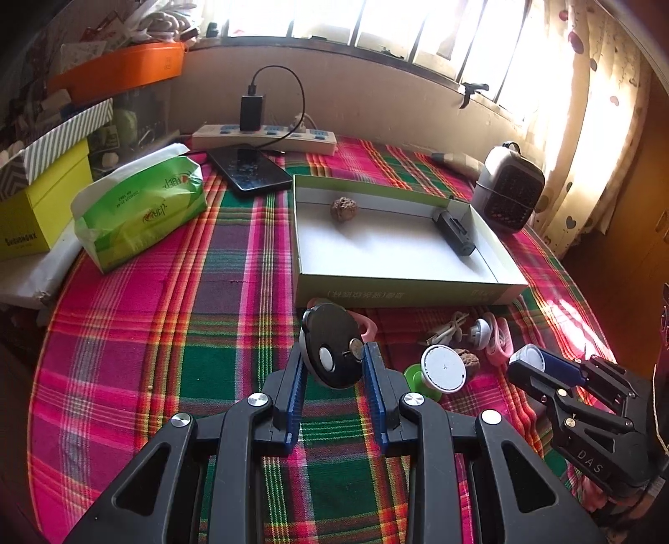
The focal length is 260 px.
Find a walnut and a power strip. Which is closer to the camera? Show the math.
Walnut: pixel (345, 208), depth ≈ 24.9 cm
Power strip: pixel (321, 142), depth ≈ 38.4 cm
Comparison: 24.9 < 38.4
Closer to the camera: walnut
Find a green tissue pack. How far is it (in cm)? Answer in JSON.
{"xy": [131, 208], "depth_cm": 17.1}
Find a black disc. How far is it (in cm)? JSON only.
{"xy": [328, 327], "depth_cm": 11.3}
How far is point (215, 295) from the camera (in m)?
0.181
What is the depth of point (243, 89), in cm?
40.7
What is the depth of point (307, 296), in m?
0.175
